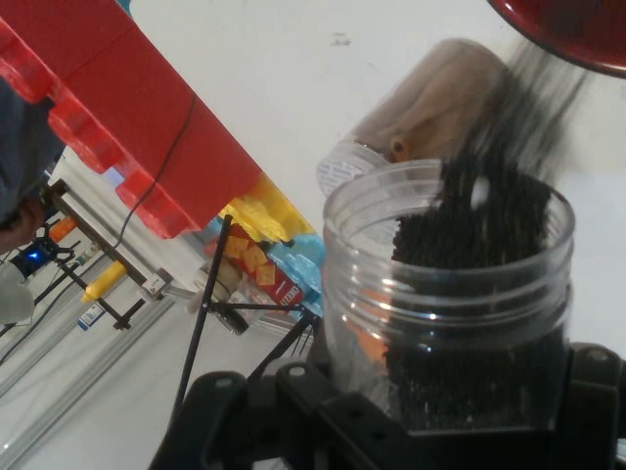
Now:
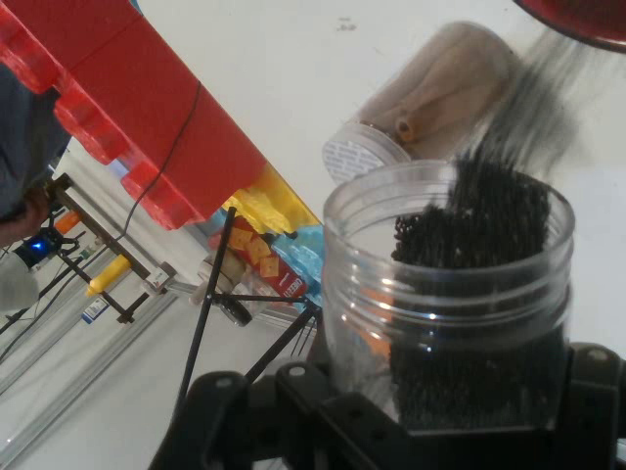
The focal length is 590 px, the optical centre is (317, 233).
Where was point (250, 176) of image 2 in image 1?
[246, 185]
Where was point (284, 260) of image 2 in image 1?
[280, 268]
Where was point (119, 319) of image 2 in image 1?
[116, 325]
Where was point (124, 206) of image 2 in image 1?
[120, 214]
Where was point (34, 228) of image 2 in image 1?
[29, 236]
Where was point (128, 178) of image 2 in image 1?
[123, 188]
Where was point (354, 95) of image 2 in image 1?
[349, 109]
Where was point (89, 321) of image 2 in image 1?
[85, 328]
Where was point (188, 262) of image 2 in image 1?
[184, 271]
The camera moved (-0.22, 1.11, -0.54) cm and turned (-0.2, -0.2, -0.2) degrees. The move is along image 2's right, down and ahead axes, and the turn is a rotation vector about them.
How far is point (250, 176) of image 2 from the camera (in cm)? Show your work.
In image 1: (246, 185)
Lens distortion: small
Without the rotation = (246, 185) rotated by (0.2, 0.2, 0.2) degrees = (248, 183)
Disparity in y = 183 - 176 = 7 px, too small to triangulate
Depth by eye ~ 95.7 cm
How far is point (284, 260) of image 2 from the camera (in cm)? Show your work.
In image 1: (280, 268)
Lens distortion: small
Without the rotation = (280, 268) rotated by (0.2, 0.2, 0.2) degrees = (282, 266)
Disparity in y = 266 - 260 = 6 px, too small to triangulate
Depth by eye ~ 117.2 cm
